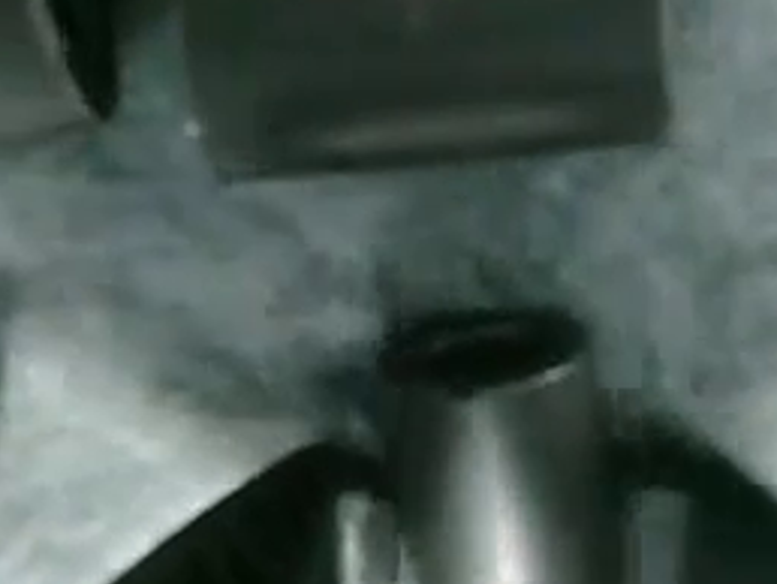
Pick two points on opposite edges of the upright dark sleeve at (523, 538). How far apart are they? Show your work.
Physical span ≈ 1.8 cm
Endpoints: (410, 555), (624, 524)
Apparent span = sqrt((624 - 410)^2 + (555 - 524)^2) = 216 px
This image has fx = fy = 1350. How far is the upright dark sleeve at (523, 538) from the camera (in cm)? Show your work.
Distance = focal length * physical span / apparent span = 1350 * 1.8 / 216 = 11.2 cm
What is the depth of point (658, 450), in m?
0.124
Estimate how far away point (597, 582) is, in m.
0.109
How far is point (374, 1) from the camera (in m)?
0.095
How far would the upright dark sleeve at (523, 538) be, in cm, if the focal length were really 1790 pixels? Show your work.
Distance = focal length * physical span / apparent span = 1790 * 1.8 / 216 = 14.9 cm
